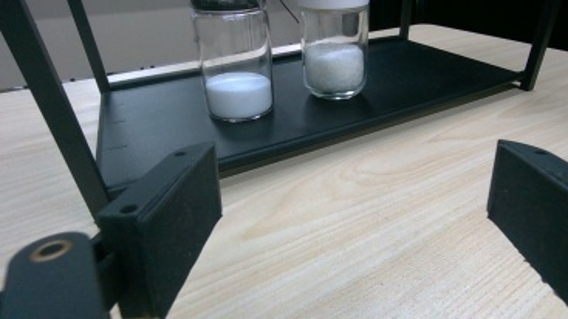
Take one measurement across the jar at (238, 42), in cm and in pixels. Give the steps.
Real span: about 5.1 cm
Edges: (199, 48), (268, 39)
Span in the image = sqrt((268 - 199)^2 + (48 - 39)^2) = 70 px
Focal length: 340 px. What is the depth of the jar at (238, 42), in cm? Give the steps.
Depth = focal length * real span / span in the image = 340 * 5.1 / 70 = 24.8 cm
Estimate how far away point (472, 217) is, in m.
0.187
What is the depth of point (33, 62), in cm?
14.0
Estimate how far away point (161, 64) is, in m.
1.521
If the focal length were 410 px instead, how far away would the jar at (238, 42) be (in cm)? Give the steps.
Depth = focal length * real span / span in the image = 410 * 5.1 / 70 = 29.9 cm
